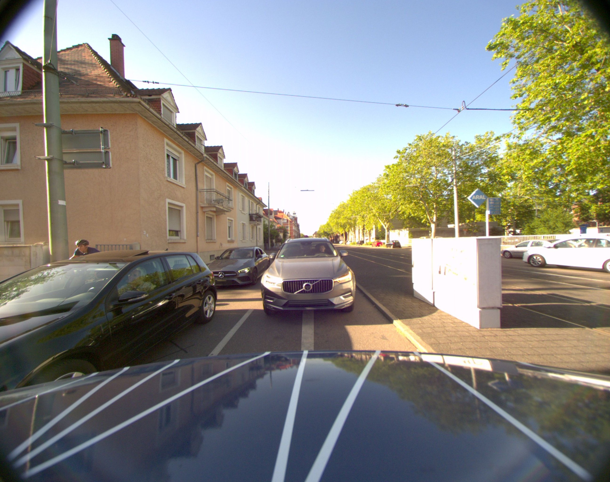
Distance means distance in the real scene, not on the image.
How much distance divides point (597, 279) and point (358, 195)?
1713 inches

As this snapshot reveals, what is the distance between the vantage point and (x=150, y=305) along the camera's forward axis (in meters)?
2.87

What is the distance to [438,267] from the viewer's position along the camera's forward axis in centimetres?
416

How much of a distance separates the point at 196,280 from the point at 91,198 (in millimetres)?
9111

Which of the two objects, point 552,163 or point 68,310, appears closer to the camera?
point 68,310

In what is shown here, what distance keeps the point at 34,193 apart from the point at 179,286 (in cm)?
1098

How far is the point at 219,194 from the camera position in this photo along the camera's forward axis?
15007 millimetres

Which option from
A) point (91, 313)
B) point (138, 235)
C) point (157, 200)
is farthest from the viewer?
point (157, 200)

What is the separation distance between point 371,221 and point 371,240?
76.9 feet

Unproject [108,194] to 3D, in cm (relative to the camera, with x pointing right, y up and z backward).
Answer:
(-850, 212, -919)

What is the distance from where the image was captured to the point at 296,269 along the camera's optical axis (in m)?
4.63

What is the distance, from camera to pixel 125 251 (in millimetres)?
9099

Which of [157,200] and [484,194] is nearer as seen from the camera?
[157,200]

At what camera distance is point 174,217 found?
39.4 feet

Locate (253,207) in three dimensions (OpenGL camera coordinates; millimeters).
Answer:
(-7140, 4832, -29057)

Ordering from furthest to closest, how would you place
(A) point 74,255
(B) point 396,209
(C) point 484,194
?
(B) point 396,209, (C) point 484,194, (A) point 74,255

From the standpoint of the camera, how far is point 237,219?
22.2 meters

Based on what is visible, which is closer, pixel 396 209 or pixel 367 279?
pixel 367 279

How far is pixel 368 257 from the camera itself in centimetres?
1787

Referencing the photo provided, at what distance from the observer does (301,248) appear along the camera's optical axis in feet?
18.7

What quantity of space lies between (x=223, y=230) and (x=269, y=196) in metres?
21.7

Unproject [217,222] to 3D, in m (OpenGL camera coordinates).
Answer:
(-7.13, 1.69, -17.24)

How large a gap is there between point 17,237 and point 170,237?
597 centimetres
